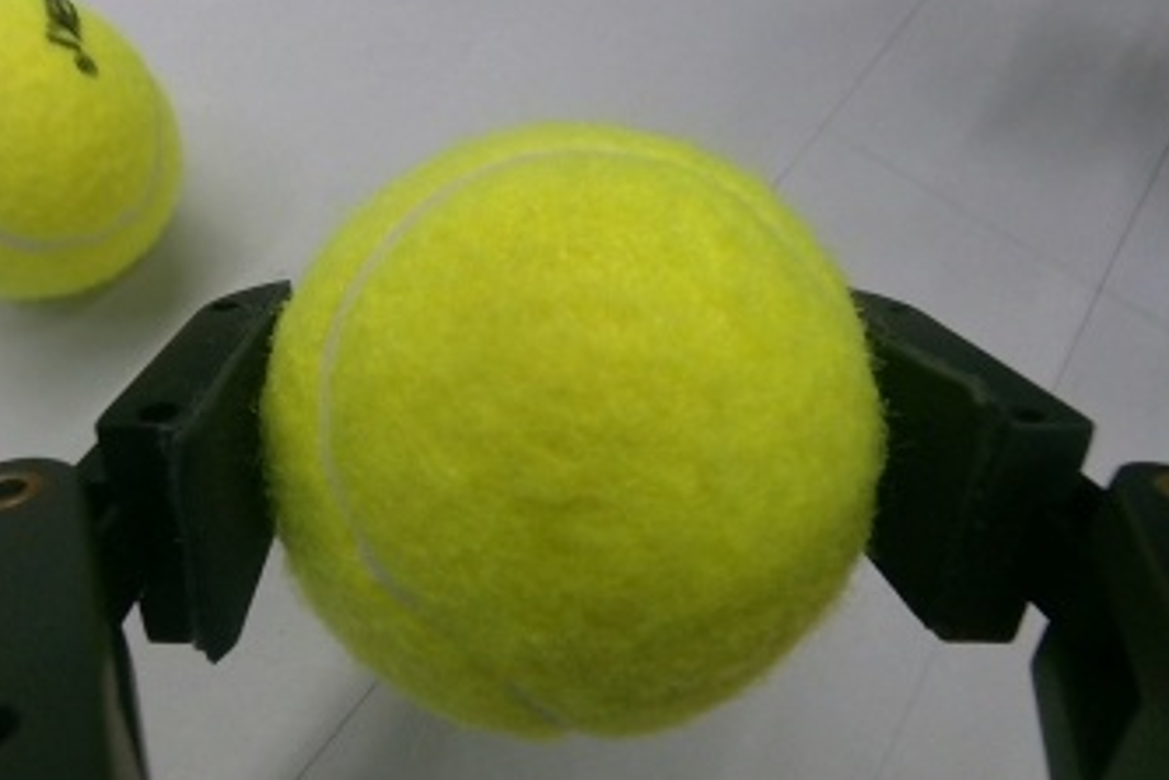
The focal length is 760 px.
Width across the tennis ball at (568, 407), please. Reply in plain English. 68mm, roughly.
